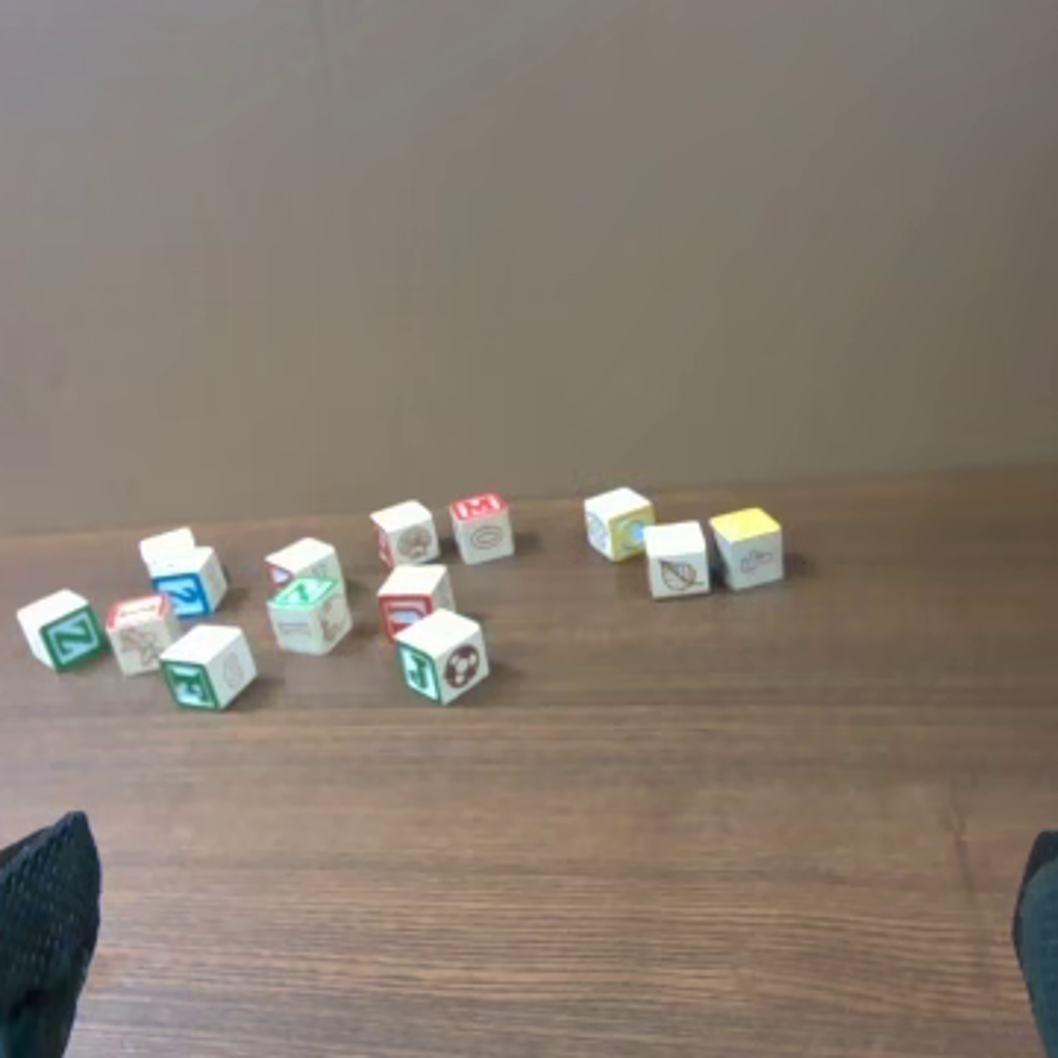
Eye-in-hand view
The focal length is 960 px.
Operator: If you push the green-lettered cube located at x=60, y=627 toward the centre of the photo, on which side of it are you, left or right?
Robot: Left
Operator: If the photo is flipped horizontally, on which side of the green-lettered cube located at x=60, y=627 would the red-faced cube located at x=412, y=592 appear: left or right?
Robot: Left
